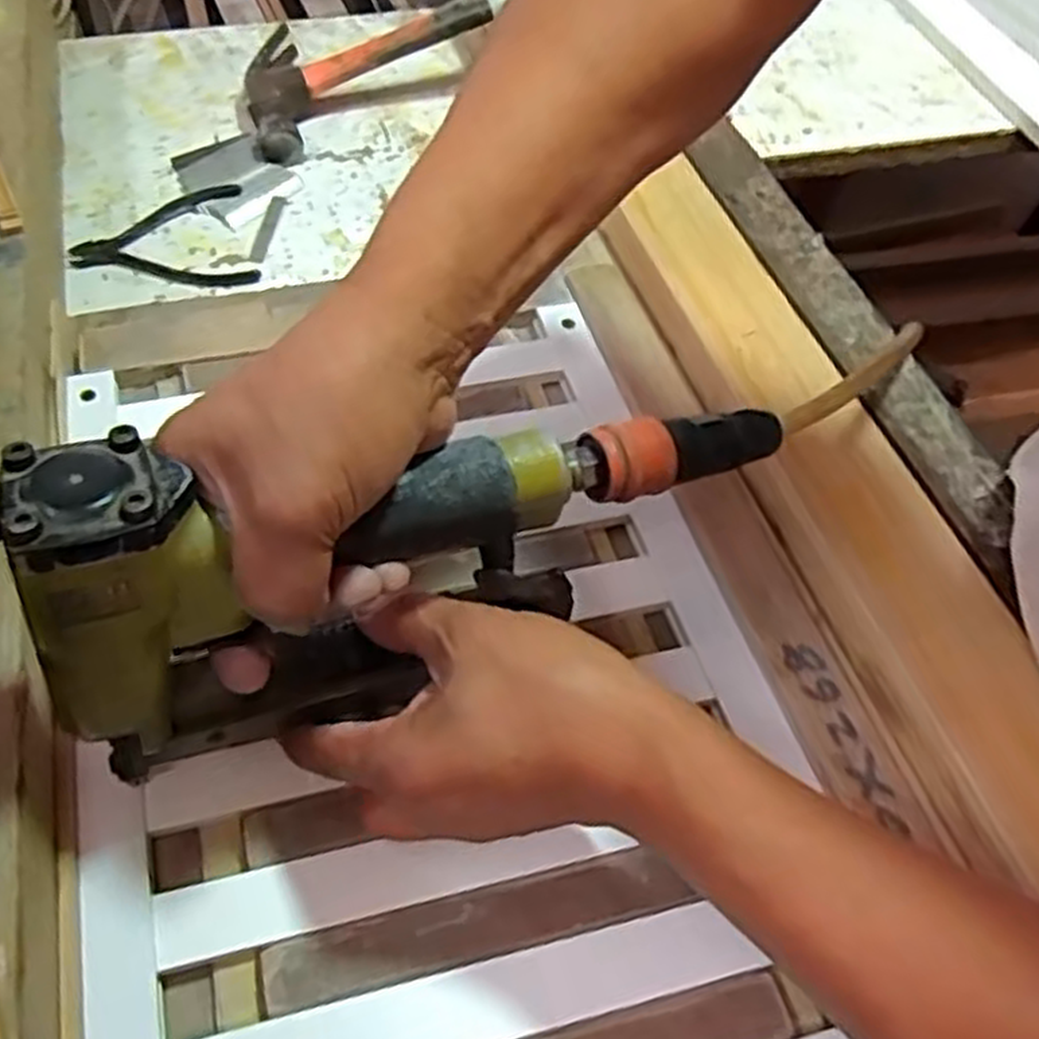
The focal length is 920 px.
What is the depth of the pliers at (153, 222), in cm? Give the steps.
Edge pixels: (68, 251), (260, 275)
Actual size parallel to the image plane ≈ 12.2 cm
Size in the image = √((260 − 68)² + (275 − 251)²) = 193 px
Depth = focal length × actual size ÷ size in the image = 920 × 12.2 ÷ 193 = 58.2 cm
